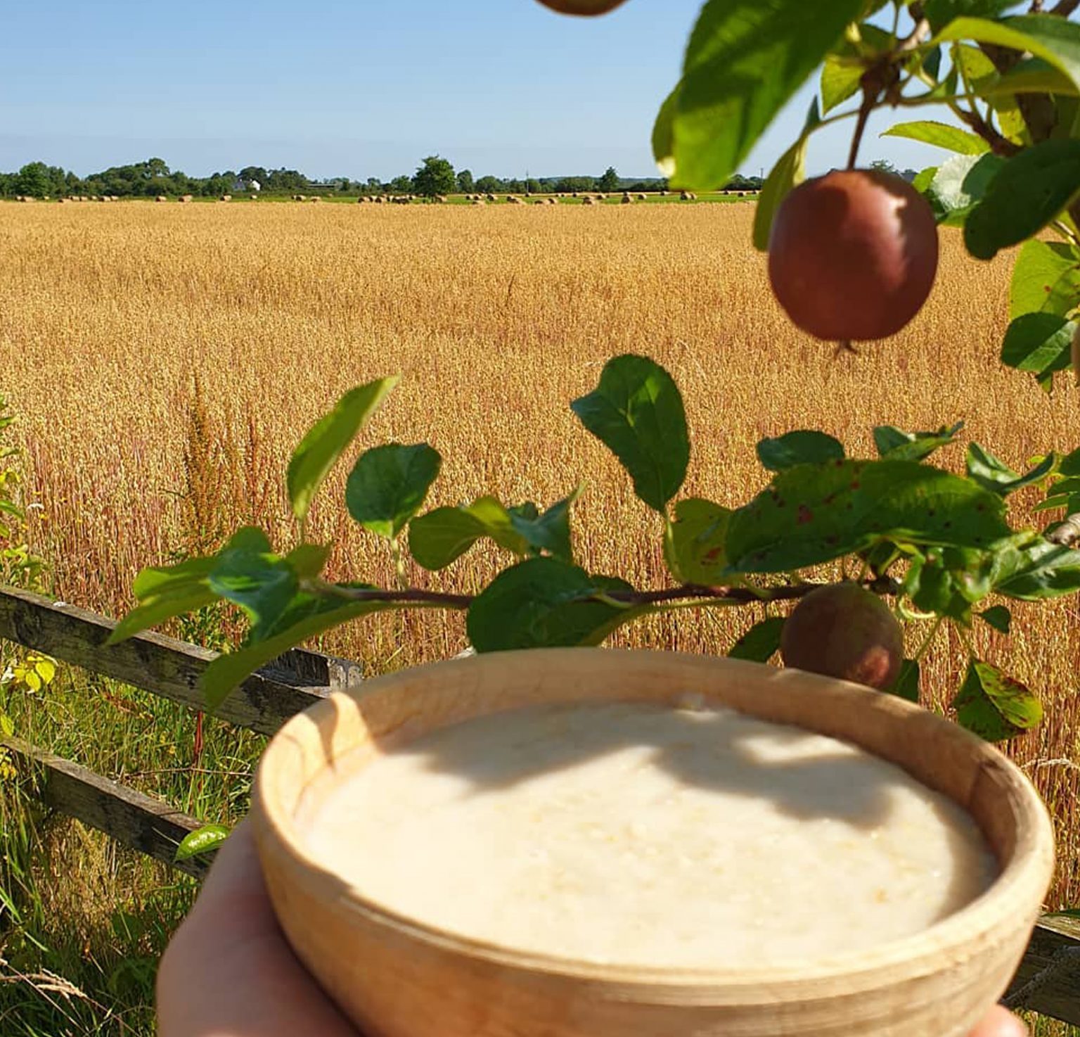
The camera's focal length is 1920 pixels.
Figure out the length of the green leaf at (x=858, y=514). 79 millimetres
